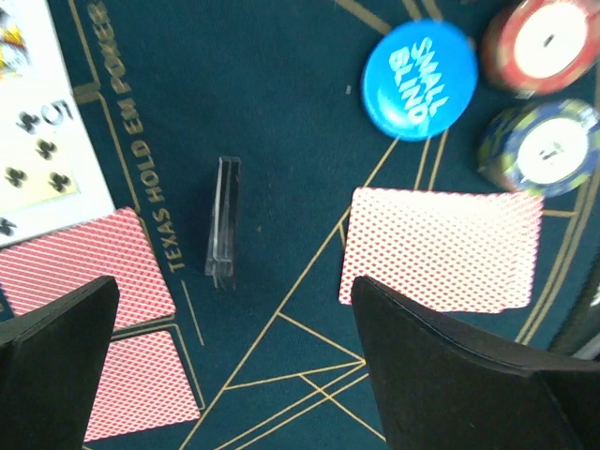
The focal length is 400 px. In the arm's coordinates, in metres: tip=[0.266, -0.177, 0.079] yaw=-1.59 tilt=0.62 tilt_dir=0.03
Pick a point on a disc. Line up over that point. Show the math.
Disc: pixel (546, 140)
Going straight down, the gripper lands at: (242, 235)
Error right in the picture ≈ 0.128 m
Error up in the picture ≈ 0.050 m
Picture right, in the arm's axes = (cos(yaw), sin(yaw)) = (cos(-1.59), sin(-1.59)) = (-0.019, -1.000)
Picture up, in the arm's axes = (-sin(yaw), cos(yaw)) = (1.000, -0.019)
Move = error right × picture right + error up × picture up = 0.128 × (-0.019, -1.000) + 0.050 × (1.000, -0.019) = (0.048, -0.129) m
Goal = tip + move = (0.266, -0.177) + (0.048, -0.129) = (0.314, -0.306) m
Length of the move = √(0.048² + (-0.129)²) = 0.138 m
Already lined up (within 0.02 m)? 0.138 ≥ 0.02, so no
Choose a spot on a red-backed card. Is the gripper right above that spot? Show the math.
Red-backed card: pixel (43, 267)
Going straight down, the gripper lands at: (242, 235)
Error right in the picture ≈ -0.108 m
Error up in the picture ≈ -0.020 m
Picture right, in the arm's axes = (cos(yaw), sin(yaw)) = (cos(-1.59), sin(-1.59)) = (-0.019, -1.000)
Picture up, in the arm's axes = (-sin(yaw), cos(yaw)) = (1.000, -0.019)
Move = error right × picture right + error up × picture up = -0.108 × (-0.019, -1.000) + (-0.020) × (1.000, -0.019) = (-0.018, 0.108) m
Goal = tip + move = (0.266, -0.177) + (-0.018, 0.108) = (0.248, -0.069) m
Length of the move = √((-0.018)² + 0.108²) = 0.109 m
Lined up (within 0.02 m)? 0.109 ≥ 0.02, so no
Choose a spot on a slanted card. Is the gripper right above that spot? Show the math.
Slanted card: pixel (13, 168)
Going straight down, the gripper lands at: (242, 235)
Error right in the picture ≈ -0.117 m
Error up in the picture ≈ 0.034 m
Picture right, in the arm's axes = (cos(yaw), sin(yaw)) = (cos(-1.59), sin(-1.59)) = (-0.019, -1.000)
Picture up, in the arm's axes = (-sin(yaw), cos(yaw)) = (1.000, -0.019)
Move = error right × picture right + error up × picture up = -0.117 × (-0.019, -1.000) + 0.034 × (1.000, -0.019) = (0.036, 0.116) m
Goal = tip + move = (0.266, -0.177) + (0.036, 0.116) = (0.302, -0.061) m
Length of the move = √(0.036² + 0.116²) = 0.121 m
Lined up (within 0.02 m)? 0.121 ≥ 0.02, so no
